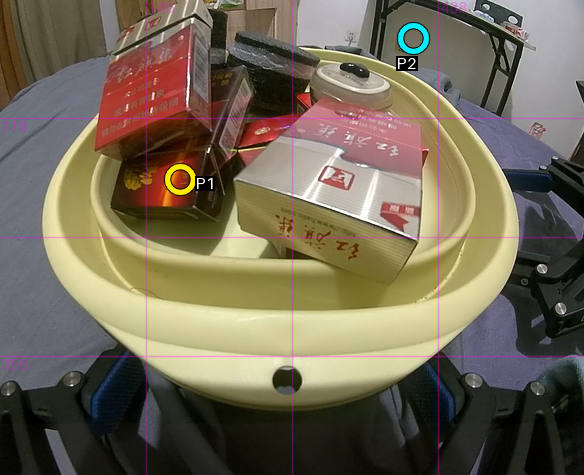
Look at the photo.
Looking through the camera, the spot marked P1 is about 0.111 metres away.
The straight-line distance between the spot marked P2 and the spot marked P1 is 2.239 metres.
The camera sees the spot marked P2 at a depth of 1.473 metres.
